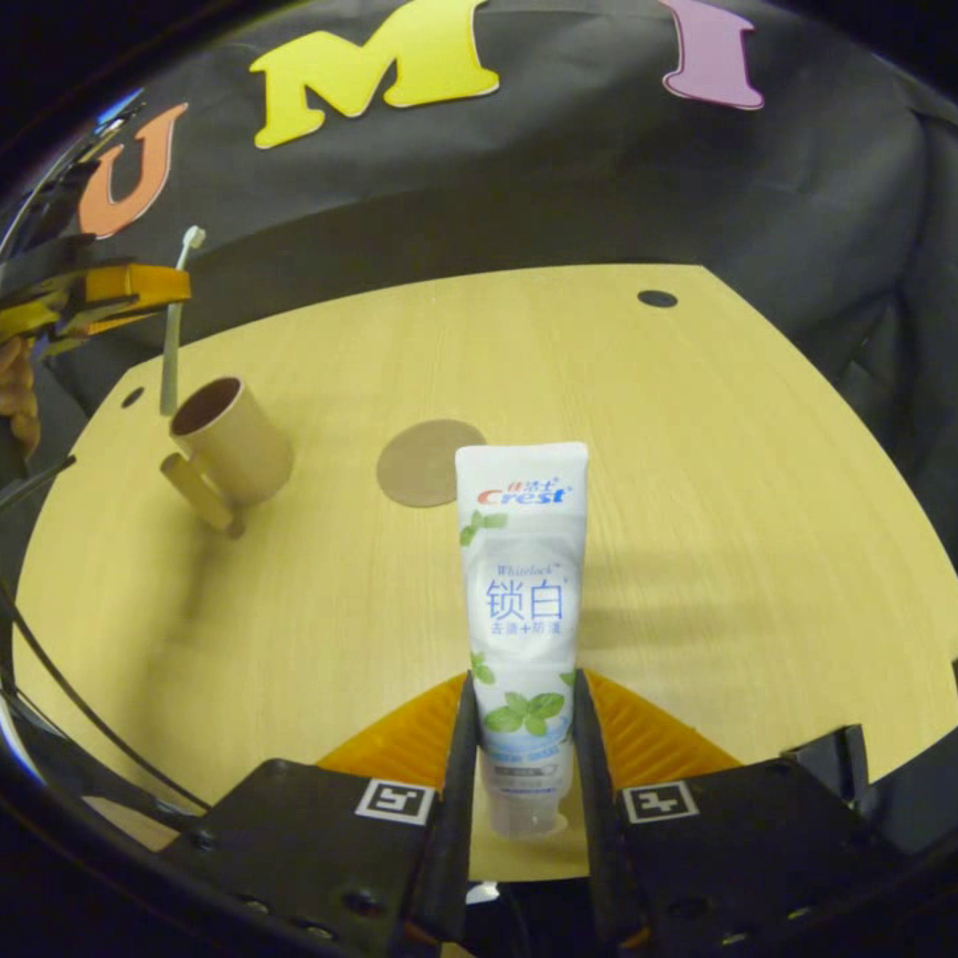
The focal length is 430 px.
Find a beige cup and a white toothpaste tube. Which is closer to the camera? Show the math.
Beige cup: at (232, 467), depth ≈ 28.8 cm
White toothpaste tube: at (522, 480), depth ≈ 11.0 cm
Compare the depths: 11.0 < 28.8
Closer to the camera: white toothpaste tube
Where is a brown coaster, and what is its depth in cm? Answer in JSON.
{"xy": [415, 463], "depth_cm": 35.0}
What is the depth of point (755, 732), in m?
0.197
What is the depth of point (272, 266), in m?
0.483
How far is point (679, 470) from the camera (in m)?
0.330
